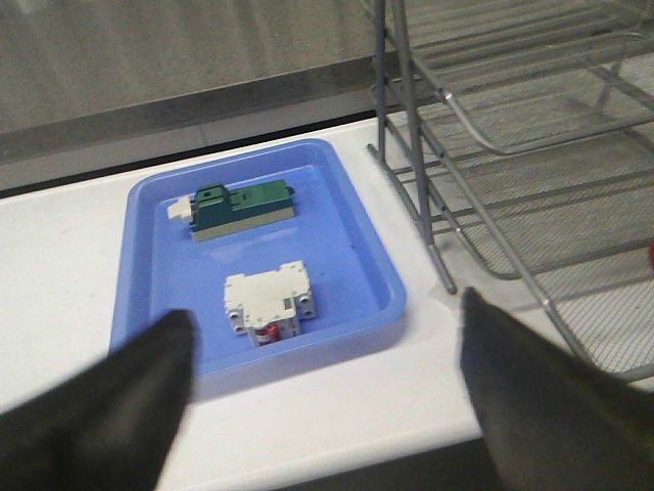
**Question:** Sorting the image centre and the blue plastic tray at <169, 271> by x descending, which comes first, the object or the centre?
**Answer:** The centre.

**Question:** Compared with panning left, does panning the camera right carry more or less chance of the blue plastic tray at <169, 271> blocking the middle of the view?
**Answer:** Less.

